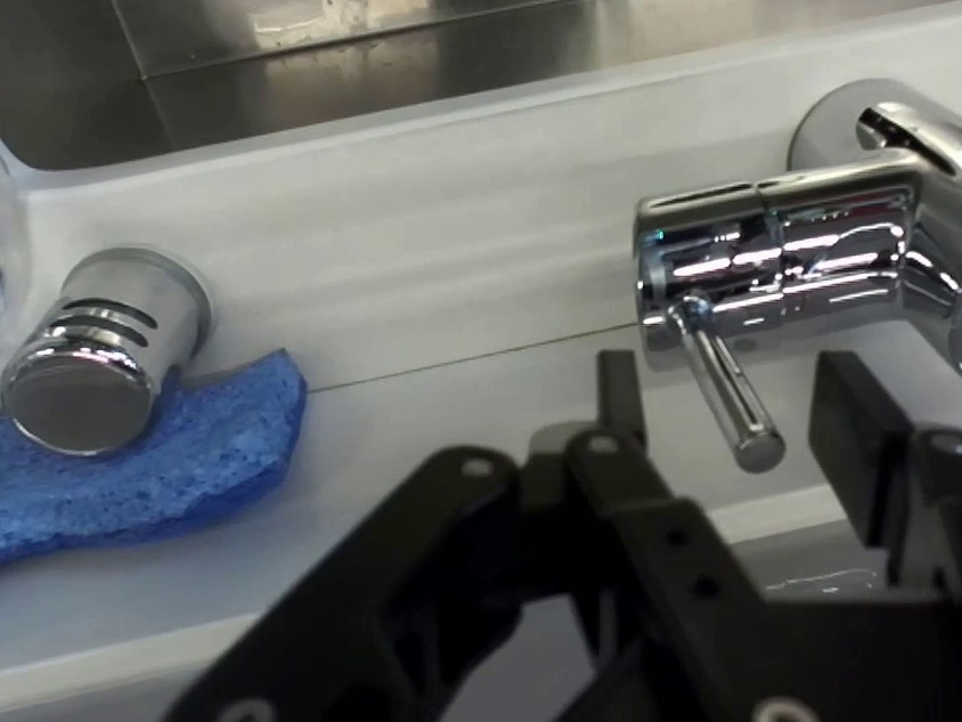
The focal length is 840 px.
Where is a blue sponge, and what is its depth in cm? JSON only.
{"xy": [214, 459], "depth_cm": 23.5}
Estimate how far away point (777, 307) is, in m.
0.221
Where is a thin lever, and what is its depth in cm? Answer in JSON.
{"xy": [746, 427], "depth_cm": 16.8}
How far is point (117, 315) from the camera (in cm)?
23.9
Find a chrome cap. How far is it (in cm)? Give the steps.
Pixel: (105, 347)
Edges: (45, 447), (172, 258)
Apparent size = sqrt((172 - 45)^2 + (447 - 258)^2) = 228 px
Physical size: about 6.7 cm
Distance from the camera = focal length * physical size / apparent size = 840 * 6.7 / 228 = 24.7 cm
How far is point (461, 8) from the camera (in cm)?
41.1
